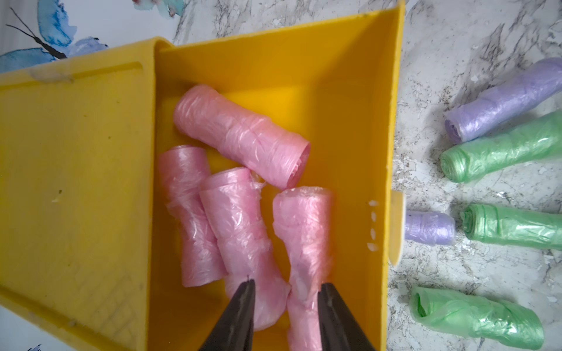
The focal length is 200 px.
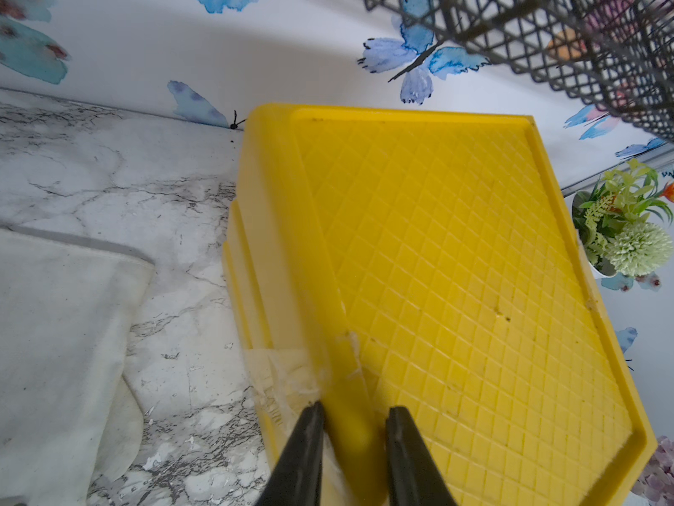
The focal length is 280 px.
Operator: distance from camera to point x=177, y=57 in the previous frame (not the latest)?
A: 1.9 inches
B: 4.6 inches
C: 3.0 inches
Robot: B: 4.6 inches
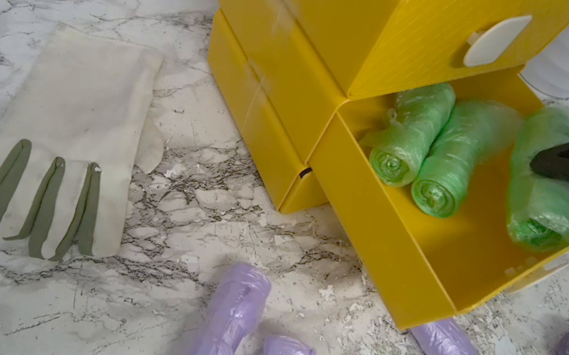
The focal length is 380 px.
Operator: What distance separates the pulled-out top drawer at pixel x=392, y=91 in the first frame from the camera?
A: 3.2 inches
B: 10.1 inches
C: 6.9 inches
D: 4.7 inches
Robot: A: 3.2 inches
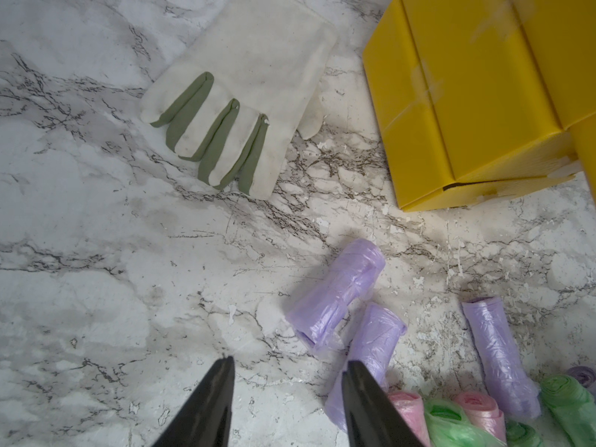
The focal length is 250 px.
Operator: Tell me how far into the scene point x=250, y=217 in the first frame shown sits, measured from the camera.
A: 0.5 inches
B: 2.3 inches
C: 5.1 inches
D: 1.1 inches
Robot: C: 5.1 inches
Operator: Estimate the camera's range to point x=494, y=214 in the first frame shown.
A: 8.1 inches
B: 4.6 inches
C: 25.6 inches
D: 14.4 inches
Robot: A: 8.1 inches
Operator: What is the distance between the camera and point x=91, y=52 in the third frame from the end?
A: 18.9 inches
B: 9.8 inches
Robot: B: 9.8 inches
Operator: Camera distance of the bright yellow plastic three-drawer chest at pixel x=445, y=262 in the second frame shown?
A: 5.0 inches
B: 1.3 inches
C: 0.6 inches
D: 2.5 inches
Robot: A: 5.0 inches
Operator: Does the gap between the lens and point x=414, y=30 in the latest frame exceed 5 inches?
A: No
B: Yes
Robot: B: Yes
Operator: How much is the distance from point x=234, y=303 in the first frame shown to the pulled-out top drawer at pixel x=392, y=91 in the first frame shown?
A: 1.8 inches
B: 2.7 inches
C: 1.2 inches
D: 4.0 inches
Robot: D: 4.0 inches
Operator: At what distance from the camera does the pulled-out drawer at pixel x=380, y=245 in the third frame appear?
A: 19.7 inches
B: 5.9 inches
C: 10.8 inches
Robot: C: 10.8 inches
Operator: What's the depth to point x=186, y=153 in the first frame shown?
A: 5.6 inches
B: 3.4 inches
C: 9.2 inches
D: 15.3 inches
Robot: A: 5.6 inches
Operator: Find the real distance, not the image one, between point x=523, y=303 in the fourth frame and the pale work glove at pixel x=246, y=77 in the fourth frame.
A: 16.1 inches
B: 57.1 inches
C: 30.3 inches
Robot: A: 16.1 inches
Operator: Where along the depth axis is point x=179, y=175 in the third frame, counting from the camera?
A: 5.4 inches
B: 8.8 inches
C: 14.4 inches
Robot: C: 14.4 inches
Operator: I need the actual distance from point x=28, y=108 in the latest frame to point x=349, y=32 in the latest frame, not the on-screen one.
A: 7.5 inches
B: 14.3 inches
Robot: B: 14.3 inches
